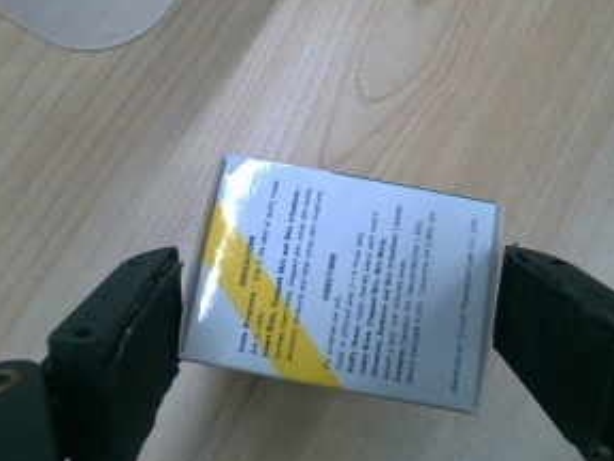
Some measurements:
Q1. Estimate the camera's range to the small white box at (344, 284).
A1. 0.083 metres

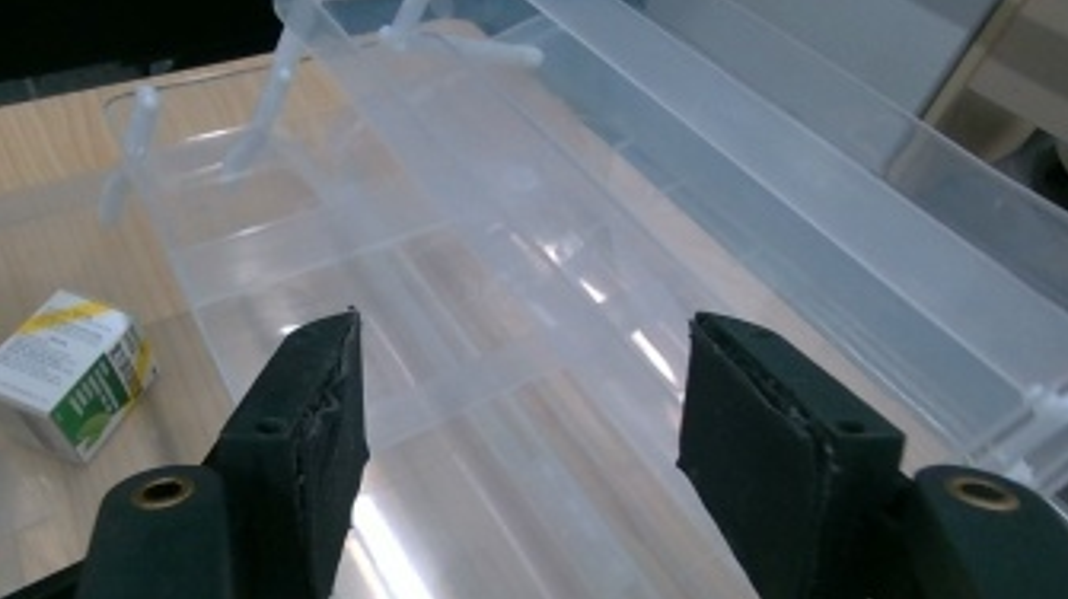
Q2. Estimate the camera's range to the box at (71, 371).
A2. 0.311 metres

